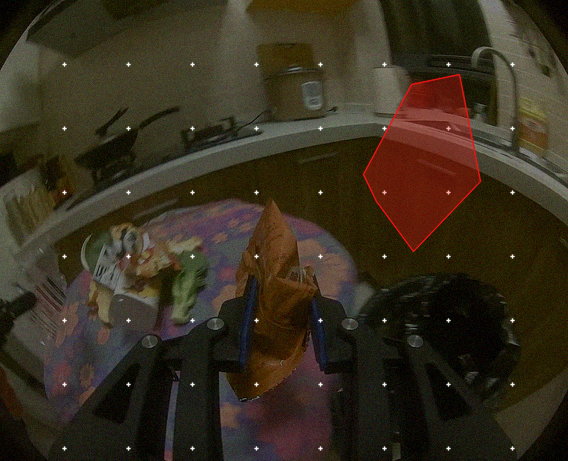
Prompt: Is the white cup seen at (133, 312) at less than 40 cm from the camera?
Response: yes

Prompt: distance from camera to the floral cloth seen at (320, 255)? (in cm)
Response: 29.8 cm

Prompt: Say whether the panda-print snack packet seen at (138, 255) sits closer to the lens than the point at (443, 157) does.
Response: yes

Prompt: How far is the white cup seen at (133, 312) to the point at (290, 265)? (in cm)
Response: 22.3 cm

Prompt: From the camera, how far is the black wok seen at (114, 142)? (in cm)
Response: 55.1 cm

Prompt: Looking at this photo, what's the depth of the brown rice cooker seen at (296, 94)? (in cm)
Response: 75.3 cm

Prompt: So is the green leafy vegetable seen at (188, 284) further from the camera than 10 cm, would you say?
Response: yes

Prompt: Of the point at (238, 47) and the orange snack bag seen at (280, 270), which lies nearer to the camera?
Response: the orange snack bag seen at (280, 270)

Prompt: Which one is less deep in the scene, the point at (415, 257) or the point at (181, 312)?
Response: the point at (181, 312)

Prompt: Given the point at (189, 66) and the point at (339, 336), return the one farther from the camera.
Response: the point at (189, 66)

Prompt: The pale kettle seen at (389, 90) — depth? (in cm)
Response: 69.6 cm

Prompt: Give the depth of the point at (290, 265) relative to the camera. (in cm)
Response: 9.6 cm

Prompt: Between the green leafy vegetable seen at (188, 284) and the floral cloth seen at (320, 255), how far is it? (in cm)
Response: 18.3 cm

